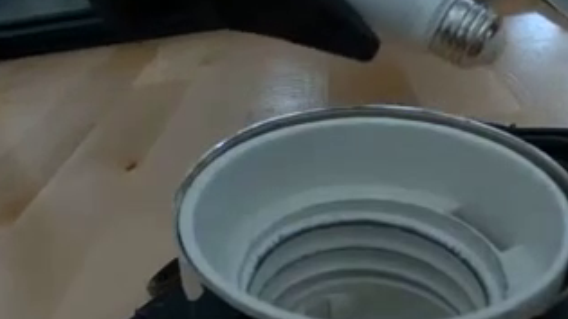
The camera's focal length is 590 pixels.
Need depth of pixel column 157, row 110 from the camera.

350mm.

Does the camera see pixel column 392, row 67 from a shorter distance than pixel column 293, row 282? (yes/no)

No.

Report the point-to-point distance between pixel column 22, row 96 and pixel column 293, row 282.

376mm.

depth from camera for pixel column 146, row 233

224mm.

Does the camera see pixel column 164, row 155 from a shorter distance than pixel column 17, row 74? (yes/no)

Yes.

Straight-line distance, pixel column 392, row 67 to pixel column 146, row 233?

187mm.

